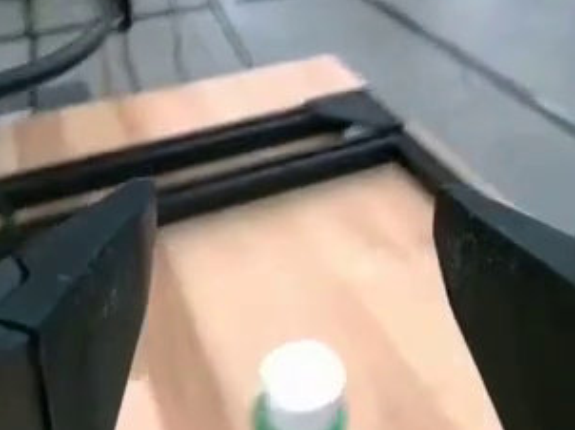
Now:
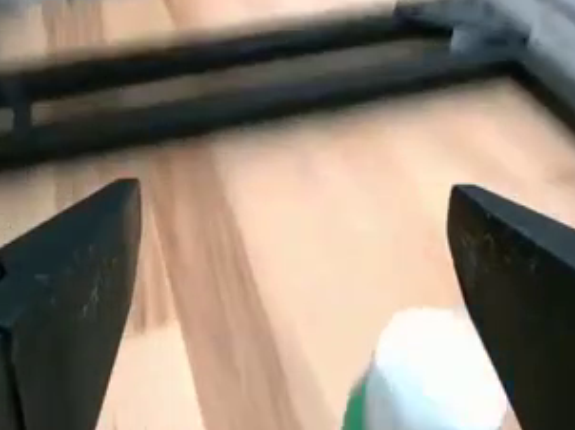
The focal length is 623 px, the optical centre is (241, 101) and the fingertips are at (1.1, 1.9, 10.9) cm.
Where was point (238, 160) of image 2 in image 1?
[182, 249]
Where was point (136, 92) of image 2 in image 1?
[97, 194]
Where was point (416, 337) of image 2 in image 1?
[294, 366]
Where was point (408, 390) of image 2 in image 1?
[290, 404]
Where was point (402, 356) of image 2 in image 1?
[284, 379]
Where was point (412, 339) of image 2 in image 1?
[292, 367]
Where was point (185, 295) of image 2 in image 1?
[151, 358]
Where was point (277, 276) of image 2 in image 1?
[217, 339]
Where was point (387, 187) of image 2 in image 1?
[299, 259]
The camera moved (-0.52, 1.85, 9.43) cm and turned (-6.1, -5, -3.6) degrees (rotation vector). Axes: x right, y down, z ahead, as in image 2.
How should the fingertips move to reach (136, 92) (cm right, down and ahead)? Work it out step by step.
Match in image 1: (97, 194)
Lens distortion: small
Corrected for the turn = (97, 194) rotated by (6.1, 5, 3.6) degrees = (151, 119)
Parallax in y = 119 - 92 = 27 px
Pixels from centre = 119 - 101 = 18 px
Depth = (focal length * move down - pixels from centre * move ahead) / parallax = (623 * 1.85 - 18 * 9.43) / 27 = (1152.55 - 169.74) / 27 = 982.81 / 27 = 36.4 cm
Right of the camera = (x - centre x) * depth / focal length = (136 - 241) * 36.4 / 623 = -6.1 cm
Down from the camera = (y - centre y) * depth / focal length = (92 - 101) * 36.4 / 623 = -0.5 cm
From the fingertips = (right, down, depth) - fingertips = (-6.1, -0.5, 36.4) - (1.1, 1.9, 10.9) = (-7.2, -2.4, 25.5) cm
Would closing now pinch that exact spot? no
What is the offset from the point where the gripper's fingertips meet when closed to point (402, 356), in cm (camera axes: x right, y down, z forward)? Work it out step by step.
Match in image 1: (284, 379)
Lens distortion: small
Corrected for the turn = (284, 379) rotated by (6.1, 5, 3.6) degrees = (321, 308)
Parallax in x = 321 - 402 = -81 px
Pixels from centre = 321 - 241 = 80 px
Depth = (focal length * move right - pixels from centre * move ahead) / parallax = (623 * (-0.52) - 80 * 9.43) / (-81) = (-323.96 - 754.4) / (-81) = -1078.36 / (-81) = 13.3 cm
Right of the camera = (x - centre x) * depth / focal length = (402 - 241) * 13.3 / 623 = 3.4 cm
Down from the camera = (y - centre y) * depth / focal length = (356 - 101) * 13.3 / 623 = 5.4 cm
From the fingertips = (right, down, depth) - fingertips = (3.4, 5.4, 13.3) - (1.1, 1.9, 10.9) = (2.3, 3.5, 2.4) cm
Would closing now pinch that exact spot? no
